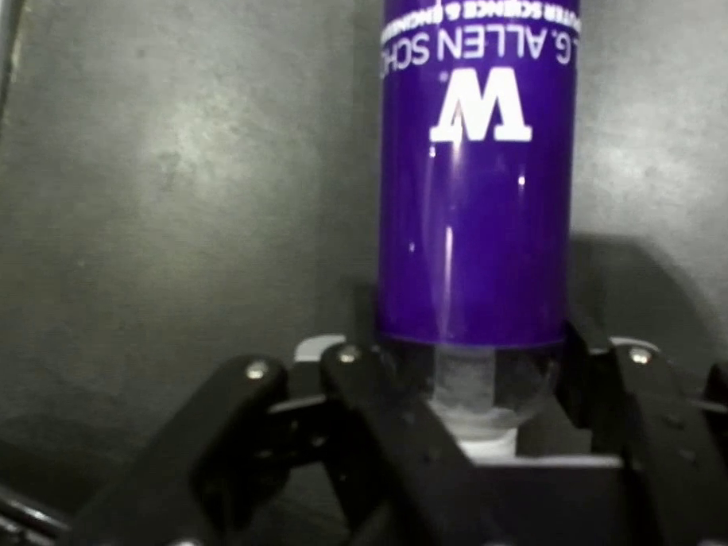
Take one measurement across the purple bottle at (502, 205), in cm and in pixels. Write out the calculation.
True size ~ 4.2 cm
Opposite edges: (381, 204), (569, 206)
Apparent size = sqrt((569 - 381)**2 + (206 - 204)**2) = 188 px
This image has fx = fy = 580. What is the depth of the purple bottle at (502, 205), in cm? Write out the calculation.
Depth = focal length * true size / apparent size = 580 * 4.2 / 188 = 13.0 cm
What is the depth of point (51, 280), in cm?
19.2
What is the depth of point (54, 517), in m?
0.142
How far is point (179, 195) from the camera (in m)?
0.185
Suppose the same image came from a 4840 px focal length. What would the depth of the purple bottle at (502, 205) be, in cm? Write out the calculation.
Depth = focal length * true size / apparent size = 4840 * 4.2 / 188 = 108.1 cm
